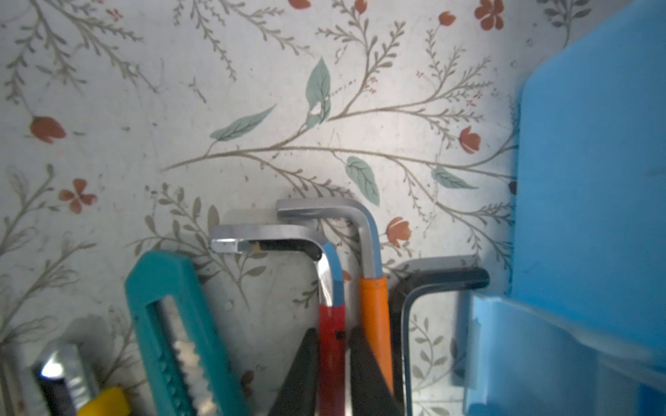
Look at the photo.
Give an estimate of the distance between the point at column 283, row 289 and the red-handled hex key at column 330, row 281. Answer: Around 0.9 inches.
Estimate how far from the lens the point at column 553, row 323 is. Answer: About 3.1 inches from the camera.
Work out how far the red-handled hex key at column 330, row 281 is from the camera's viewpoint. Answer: The depth is 3.5 inches.
